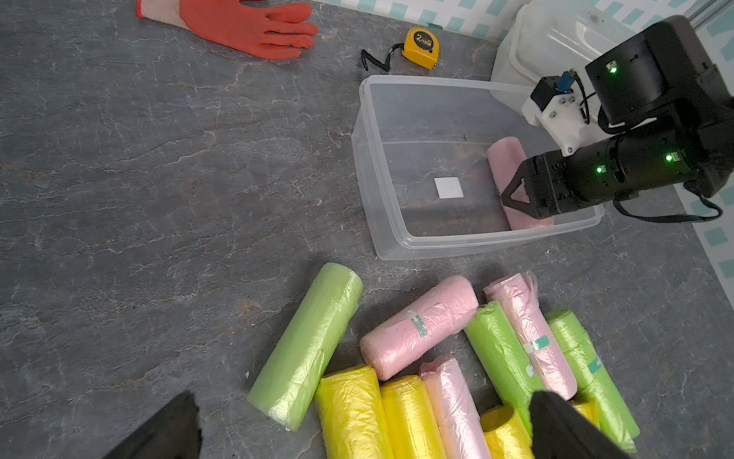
In terms of distance from the camera, does point (113, 325) exceed point (469, 208)?
(a) No (b) Yes
-> (a) No
What is the distance between the camera and point (609, 236)?
(a) 56 cm (b) 31 cm
-> (a) 56 cm
Which one is more distant from the lens: point (489, 342) or point (309, 93)?
(a) point (309, 93) (b) point (489, 342)
-> (a) point (309, 93)
camera to point (410, 49) distance pls
(a) 28 cm (b) 53 cm
-> (b) 53 cm
How far is point (489, 342) located from point (609, 236)?
(a) 34 cm (b) 55 cm
-> (a) 34 cm
